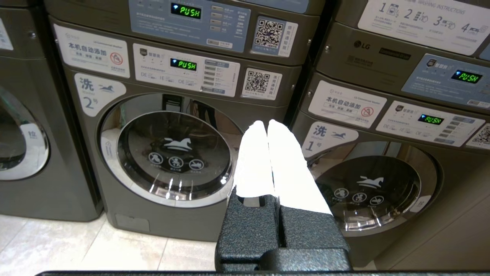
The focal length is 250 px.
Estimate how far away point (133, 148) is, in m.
0.886
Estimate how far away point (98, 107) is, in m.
0.767
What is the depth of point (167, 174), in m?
0.970
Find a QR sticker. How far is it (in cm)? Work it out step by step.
Position in the image: (262, 81)
Endpoints: (244, 81), (278, 87)
Span in pixels = sqrt((278 - 244)^2 + (87 - 81)^2) = 35 px
True span: about 9.9 cm
Depth = focal length * true span / span in pixels = 250 * 9.9 / 35 = 70.7 cm
